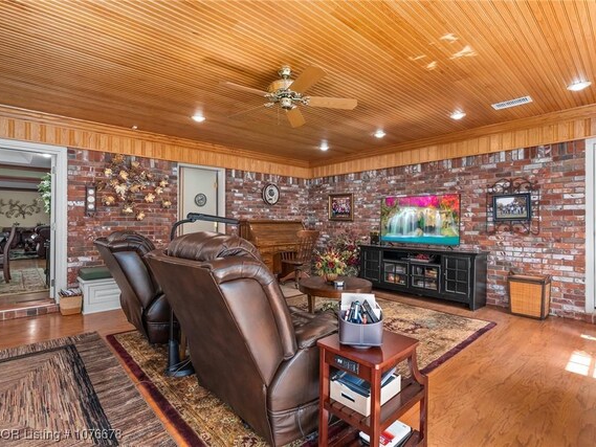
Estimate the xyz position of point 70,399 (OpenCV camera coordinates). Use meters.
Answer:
(-1.56, 1.21, 2.11)

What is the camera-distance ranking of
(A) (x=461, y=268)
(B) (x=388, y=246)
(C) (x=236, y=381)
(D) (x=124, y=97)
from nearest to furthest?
1. (C) (x=236, y=381)
2. (D) (x=124, y=97)
3. (A) (x=461, y=268)
4. (B) (x=388, y=246)

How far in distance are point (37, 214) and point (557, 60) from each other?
14.5 metres

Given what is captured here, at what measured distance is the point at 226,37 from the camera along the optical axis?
7.98 feet

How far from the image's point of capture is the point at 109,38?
2420mm

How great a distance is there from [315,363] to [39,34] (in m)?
3.11

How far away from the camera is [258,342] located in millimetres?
1491

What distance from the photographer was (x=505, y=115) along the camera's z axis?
4181 mm

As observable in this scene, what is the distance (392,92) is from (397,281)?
3.11m

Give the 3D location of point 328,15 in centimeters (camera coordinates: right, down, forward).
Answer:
(21, -146, 217)

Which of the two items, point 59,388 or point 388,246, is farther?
point 388,246

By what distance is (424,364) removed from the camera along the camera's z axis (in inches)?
105

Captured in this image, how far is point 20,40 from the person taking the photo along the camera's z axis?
7.99ft

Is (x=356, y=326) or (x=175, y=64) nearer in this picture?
(x=356, y=326)

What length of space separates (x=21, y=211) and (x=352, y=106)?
13.1 metres

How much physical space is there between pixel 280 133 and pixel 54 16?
3283mm

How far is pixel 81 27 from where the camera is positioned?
2284 mm

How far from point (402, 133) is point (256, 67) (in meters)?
3.04

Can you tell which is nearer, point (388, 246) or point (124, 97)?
point (124, 97)

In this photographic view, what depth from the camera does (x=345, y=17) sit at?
2.20 metres

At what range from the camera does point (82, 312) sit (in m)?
4.13

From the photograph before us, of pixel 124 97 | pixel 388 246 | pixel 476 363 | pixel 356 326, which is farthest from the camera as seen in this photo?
pixel 388 246

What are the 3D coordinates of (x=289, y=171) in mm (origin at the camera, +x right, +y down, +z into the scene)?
(-195, -1219, 7232)
